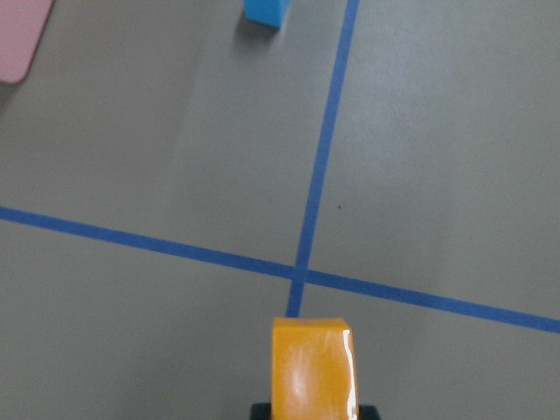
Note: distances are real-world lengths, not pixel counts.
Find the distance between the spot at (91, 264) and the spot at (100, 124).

0.114 m

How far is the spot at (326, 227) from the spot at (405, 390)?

0.133 m

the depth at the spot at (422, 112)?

0.330 m

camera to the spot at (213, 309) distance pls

0.307 m

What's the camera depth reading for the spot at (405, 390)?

0.296 m

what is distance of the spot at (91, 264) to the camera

0.313 m

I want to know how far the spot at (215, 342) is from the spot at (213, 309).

0.024 m

